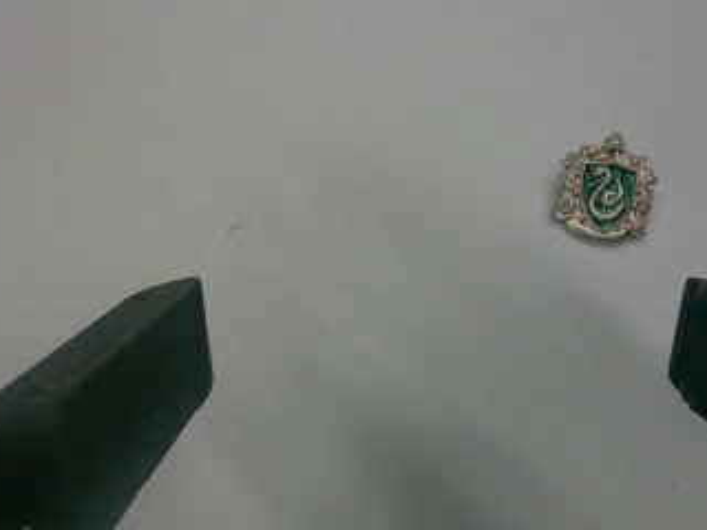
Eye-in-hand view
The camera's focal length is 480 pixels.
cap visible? No.
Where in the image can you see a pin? (604,191)
